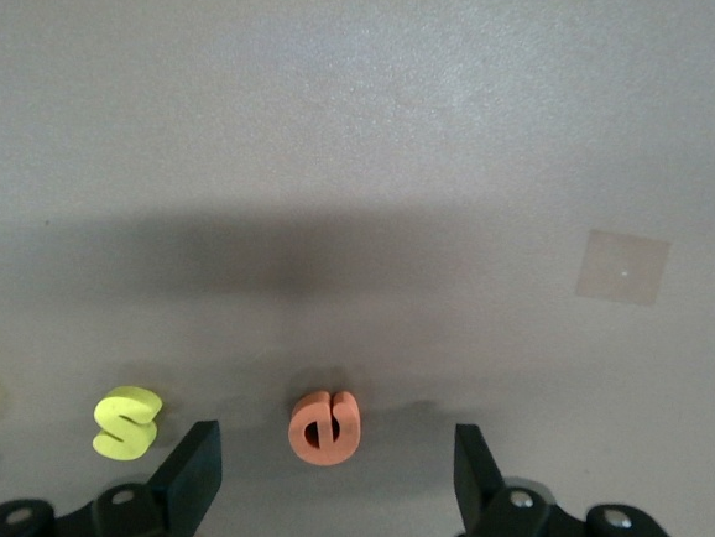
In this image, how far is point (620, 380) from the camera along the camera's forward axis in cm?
17.4

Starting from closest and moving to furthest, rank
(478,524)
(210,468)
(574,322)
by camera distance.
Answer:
(478,524), (210,468), (574,322)

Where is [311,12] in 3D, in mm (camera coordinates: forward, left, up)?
(149, 14, 80)

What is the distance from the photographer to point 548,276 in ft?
0.544

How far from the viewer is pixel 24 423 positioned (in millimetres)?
177

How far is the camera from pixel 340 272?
0.544 ft

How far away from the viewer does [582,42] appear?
0.151 meters

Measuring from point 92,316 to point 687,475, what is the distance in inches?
9.08

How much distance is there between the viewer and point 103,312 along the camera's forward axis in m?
0.169

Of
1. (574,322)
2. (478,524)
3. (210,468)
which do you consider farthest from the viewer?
(574,322)

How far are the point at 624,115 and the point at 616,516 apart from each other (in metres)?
0.123

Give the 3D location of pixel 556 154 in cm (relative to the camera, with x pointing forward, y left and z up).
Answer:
(15.8, -6.7, 3.8)

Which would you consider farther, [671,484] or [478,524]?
[671,484]

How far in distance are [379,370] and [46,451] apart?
0.127m

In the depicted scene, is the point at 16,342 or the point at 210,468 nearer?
the point at 210,468

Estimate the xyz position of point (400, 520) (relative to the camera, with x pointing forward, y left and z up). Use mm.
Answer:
(186, -17, -98)

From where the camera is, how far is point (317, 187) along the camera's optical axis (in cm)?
16.0

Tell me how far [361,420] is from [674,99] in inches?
6.08

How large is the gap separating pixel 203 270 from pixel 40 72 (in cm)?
8.0

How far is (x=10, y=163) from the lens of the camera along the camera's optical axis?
159mm

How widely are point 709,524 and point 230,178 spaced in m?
0.226

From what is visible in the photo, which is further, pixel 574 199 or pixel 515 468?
pixel 515 468

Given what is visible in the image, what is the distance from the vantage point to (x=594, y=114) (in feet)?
0.508
